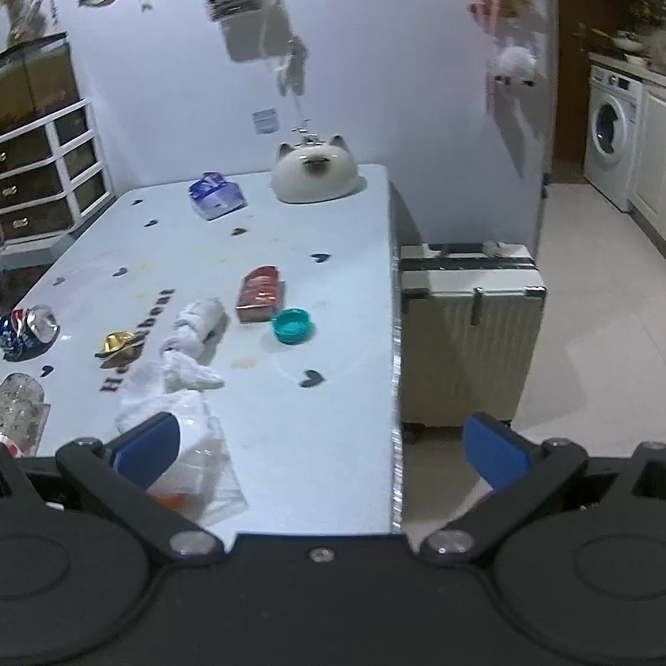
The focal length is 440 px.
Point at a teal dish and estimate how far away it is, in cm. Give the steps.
Position in the image: (291, 325)
Opposite edges: (272, 329), (310, 323)
Apparent size = sqrt((310 - 272)^2 + (329 - 323)^2) = 38 px
True size: about 4.8 cm
Distance = focal length * true size / apparent size = 440 * 4.8 / 38 = 55.6 cm
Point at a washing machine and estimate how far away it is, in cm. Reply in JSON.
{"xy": [610, 149], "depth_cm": 222.3}
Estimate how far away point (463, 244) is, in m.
1.070
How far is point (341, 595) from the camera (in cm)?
4.6
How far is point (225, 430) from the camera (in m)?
0.443
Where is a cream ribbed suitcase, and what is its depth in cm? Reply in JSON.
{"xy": [471, 309], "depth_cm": 94.4}
